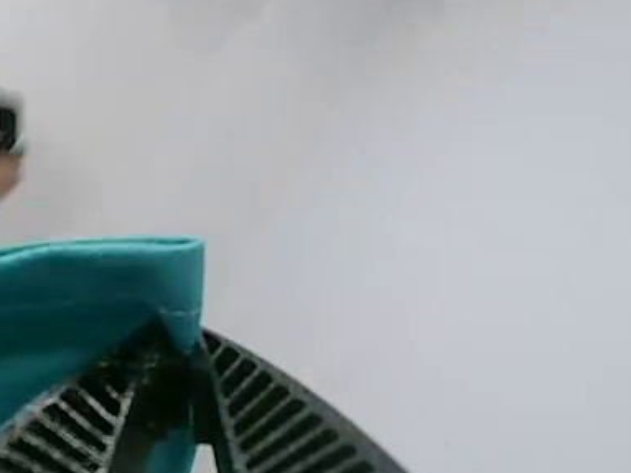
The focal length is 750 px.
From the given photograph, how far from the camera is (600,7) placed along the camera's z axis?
107.8cm

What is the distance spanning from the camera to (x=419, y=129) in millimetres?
1239

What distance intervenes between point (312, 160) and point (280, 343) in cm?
38.7

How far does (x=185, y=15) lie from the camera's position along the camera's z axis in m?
1.797

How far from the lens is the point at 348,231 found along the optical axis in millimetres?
1239

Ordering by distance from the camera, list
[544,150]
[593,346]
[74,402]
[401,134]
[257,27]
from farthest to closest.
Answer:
[257,27] → [401,134] → [544,150] → [593,346] → [74,402]

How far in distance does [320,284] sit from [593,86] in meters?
0.487

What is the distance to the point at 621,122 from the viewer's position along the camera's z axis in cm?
94.5

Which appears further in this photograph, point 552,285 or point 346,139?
point 346,139

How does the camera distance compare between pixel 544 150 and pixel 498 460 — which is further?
pixel 544 150

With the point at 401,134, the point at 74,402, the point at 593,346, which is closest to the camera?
the point at 74,402

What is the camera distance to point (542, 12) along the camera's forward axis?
1.163 meters

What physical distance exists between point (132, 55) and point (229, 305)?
72.5 centimetres

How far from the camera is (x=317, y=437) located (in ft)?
0.337

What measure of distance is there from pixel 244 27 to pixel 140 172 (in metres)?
0.464

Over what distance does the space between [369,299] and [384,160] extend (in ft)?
0.875

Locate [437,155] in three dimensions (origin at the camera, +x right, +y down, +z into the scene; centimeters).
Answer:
(18.4, -12.4, 117.3)

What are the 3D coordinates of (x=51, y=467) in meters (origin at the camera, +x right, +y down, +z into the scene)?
(-0.033, 0.029, 0.092)

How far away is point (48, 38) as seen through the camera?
1644 mm

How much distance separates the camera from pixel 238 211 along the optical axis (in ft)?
5.060

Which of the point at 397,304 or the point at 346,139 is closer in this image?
the point at 397,304

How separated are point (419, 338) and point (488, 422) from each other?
17.1 cm

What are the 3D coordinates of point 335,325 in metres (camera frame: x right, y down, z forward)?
(0.029, 0.134, 1.144)
